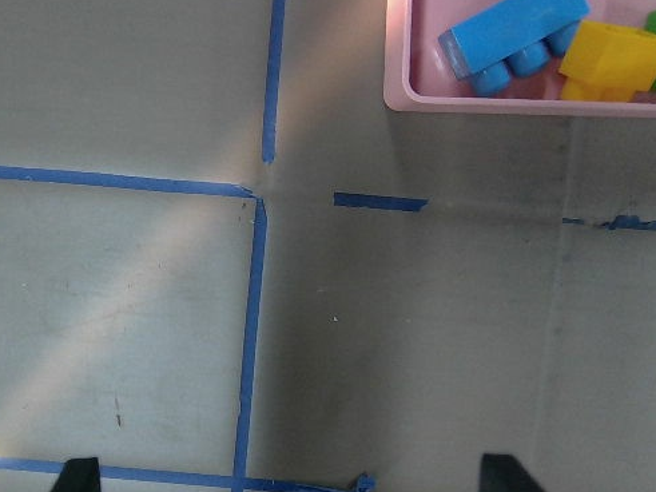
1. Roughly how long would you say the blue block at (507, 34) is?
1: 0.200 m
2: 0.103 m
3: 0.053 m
2: 0.103 m
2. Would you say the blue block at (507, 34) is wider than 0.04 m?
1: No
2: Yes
2: Yes
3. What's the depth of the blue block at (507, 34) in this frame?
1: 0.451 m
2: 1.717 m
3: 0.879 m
1: 0.451 m
